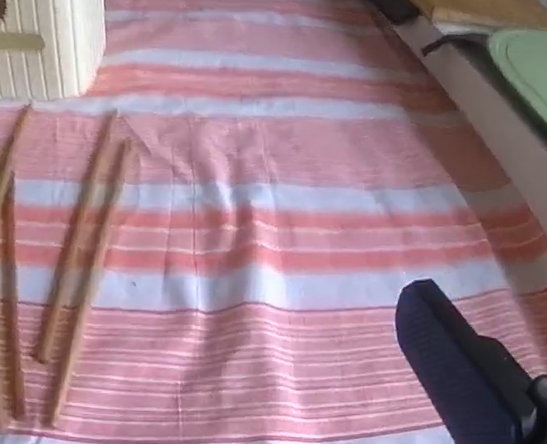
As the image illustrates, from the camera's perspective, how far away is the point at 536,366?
274mm

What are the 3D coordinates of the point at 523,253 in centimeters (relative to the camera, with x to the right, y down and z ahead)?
(18.8, 3.0, 34.8)

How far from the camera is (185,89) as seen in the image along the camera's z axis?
435 mm

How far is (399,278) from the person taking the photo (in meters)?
0.32

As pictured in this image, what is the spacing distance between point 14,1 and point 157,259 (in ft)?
0.76

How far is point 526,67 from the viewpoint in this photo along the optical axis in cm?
41.0

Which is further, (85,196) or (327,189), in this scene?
(327,189)

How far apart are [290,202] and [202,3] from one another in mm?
348

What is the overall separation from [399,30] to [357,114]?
185 mm

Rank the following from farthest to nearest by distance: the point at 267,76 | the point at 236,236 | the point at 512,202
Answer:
1. the point at 267,76
2. the point at 512,202
3. the point at 236,236

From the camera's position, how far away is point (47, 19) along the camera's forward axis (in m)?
0.34

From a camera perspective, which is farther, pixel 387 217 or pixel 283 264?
pixel 387 217

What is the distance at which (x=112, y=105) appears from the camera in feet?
1.32

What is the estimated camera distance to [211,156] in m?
0.38

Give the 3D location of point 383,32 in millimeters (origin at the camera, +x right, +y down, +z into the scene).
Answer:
(141, -225, 580)

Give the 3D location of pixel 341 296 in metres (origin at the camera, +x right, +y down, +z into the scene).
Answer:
(0.042, 0.046, 0.304)

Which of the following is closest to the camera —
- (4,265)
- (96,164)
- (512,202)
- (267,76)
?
(4,265)

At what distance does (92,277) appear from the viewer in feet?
0.92

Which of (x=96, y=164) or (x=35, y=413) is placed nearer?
(x=35, y=413)

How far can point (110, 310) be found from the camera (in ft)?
0.89

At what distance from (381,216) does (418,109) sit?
0.16 metres

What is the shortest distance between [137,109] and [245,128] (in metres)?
0.09

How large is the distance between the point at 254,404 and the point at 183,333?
0.188ft
